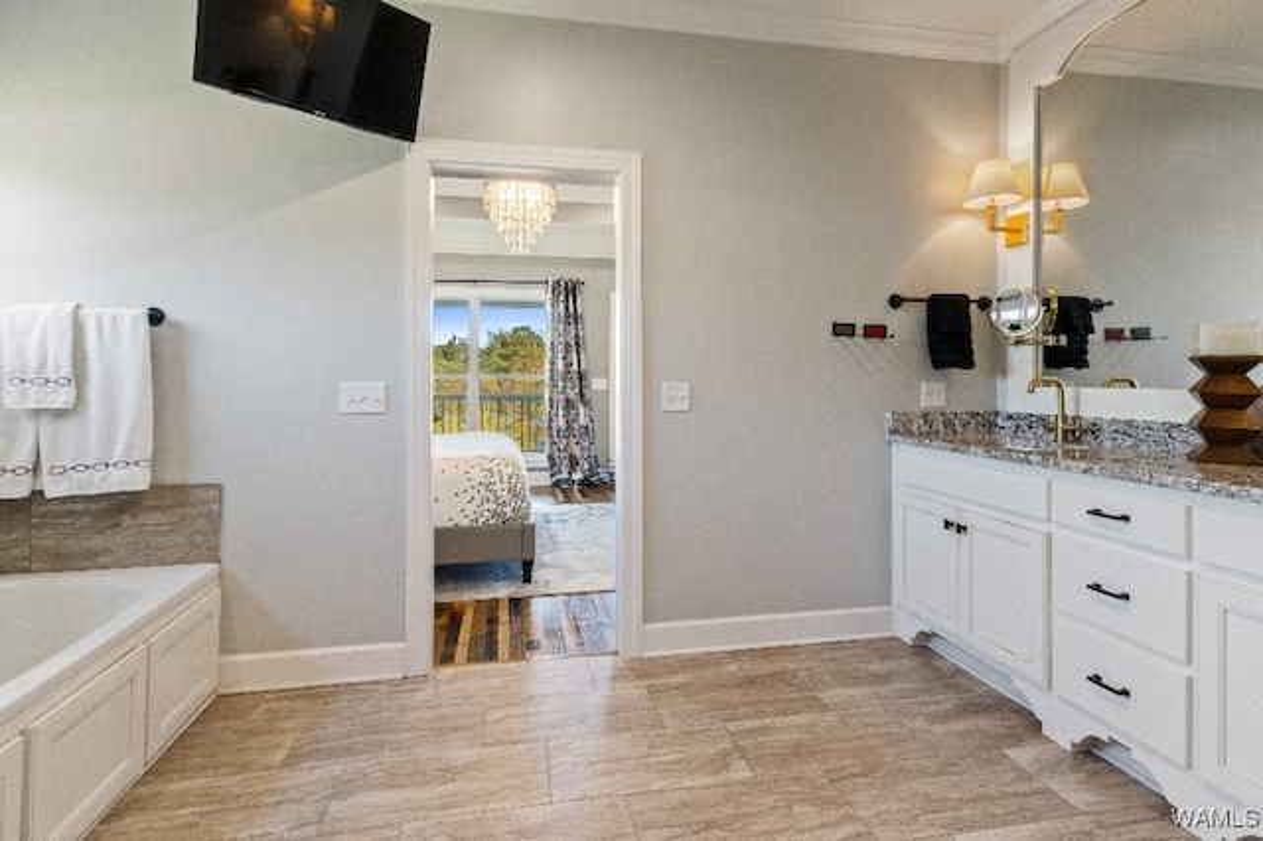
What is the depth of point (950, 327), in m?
2.84
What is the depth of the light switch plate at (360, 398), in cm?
245.9
